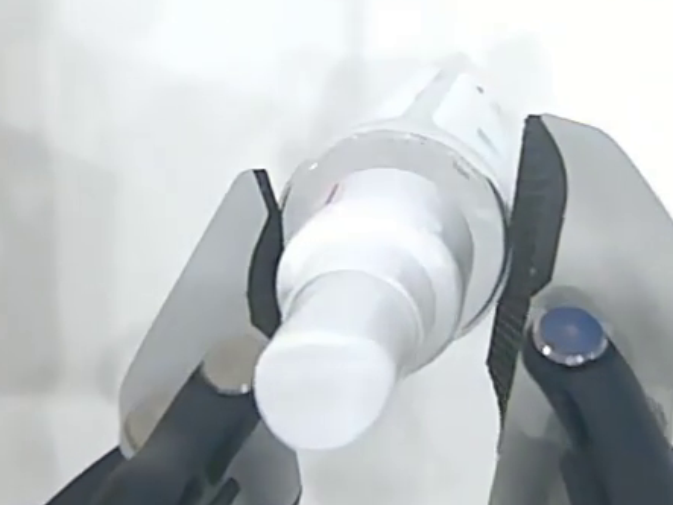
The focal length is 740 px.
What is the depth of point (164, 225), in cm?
24.4
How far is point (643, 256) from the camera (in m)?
0.10
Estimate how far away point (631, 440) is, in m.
0.08
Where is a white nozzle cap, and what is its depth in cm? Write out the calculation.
Position in the image: (333, 364)
Endpoints: (288, 445), (379, 278)
Apparent span = √((379 − 288)² + (445 − 278)²) = 190 px
Physical span ≈ 2.0 cm
Distance from the camera = focal length × physical span / apparent span = 740 × 2.0 / 190 = 7.8 cm
